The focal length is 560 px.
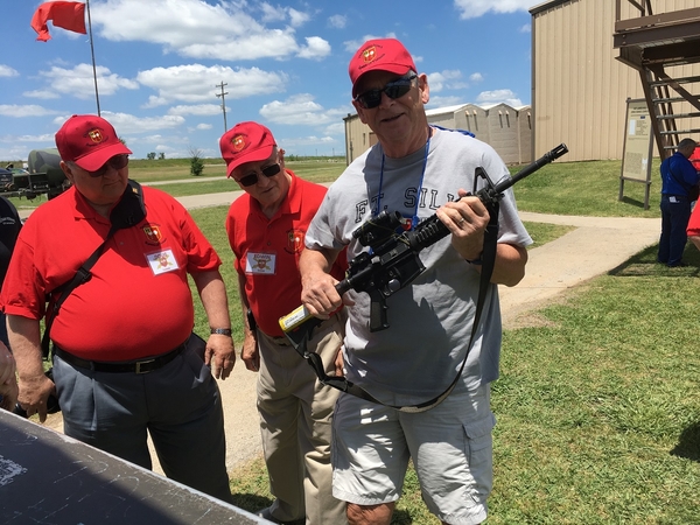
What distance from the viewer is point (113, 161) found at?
2.62 m

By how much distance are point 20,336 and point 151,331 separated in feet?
1.94

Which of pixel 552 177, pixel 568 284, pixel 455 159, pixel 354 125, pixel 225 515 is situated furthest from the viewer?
pixel 354 125

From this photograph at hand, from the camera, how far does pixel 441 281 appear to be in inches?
81.4

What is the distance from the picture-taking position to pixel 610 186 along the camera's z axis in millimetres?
16266

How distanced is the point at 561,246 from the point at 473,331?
8.53m

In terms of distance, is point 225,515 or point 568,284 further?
point 568,284

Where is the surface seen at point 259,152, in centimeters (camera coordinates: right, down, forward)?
(-45, -55, 282)

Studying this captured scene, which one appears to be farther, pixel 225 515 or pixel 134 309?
pixel 134 309

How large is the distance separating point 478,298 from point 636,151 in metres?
13.3

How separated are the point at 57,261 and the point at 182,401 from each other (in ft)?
2.80

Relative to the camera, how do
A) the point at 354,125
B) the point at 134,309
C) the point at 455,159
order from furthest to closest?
1. the point at 354,125
2. the point at 134,309
3. the point at 455,159

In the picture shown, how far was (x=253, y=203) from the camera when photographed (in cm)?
302

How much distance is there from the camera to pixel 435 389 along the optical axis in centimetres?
210

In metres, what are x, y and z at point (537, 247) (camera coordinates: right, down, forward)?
(3.27, -0.25, 9.86)

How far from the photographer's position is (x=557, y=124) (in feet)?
73.6

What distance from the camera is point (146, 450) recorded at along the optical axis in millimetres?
2787

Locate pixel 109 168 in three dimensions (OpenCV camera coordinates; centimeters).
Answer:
(-111, -43, 261)

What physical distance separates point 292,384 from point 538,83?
22734mm

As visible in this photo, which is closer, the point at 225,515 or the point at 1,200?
the point at 225,515

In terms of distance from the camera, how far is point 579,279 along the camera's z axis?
7793 millimetres

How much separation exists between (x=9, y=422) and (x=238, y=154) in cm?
160

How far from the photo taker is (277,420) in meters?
3.08
